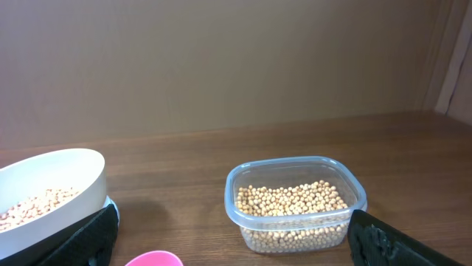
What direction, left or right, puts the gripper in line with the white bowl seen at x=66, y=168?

Looks like left.

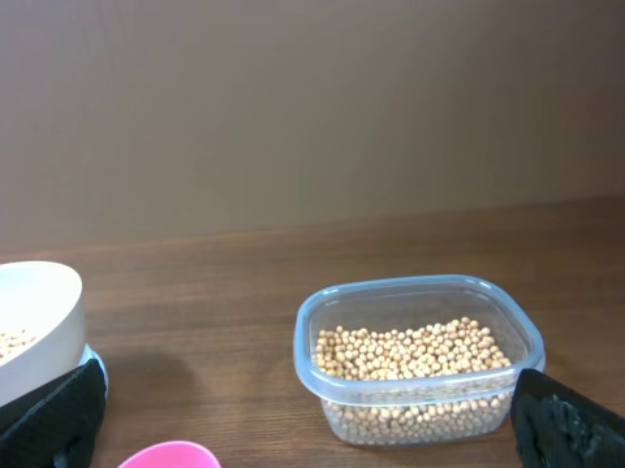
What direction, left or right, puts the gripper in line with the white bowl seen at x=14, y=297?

Looks like left.

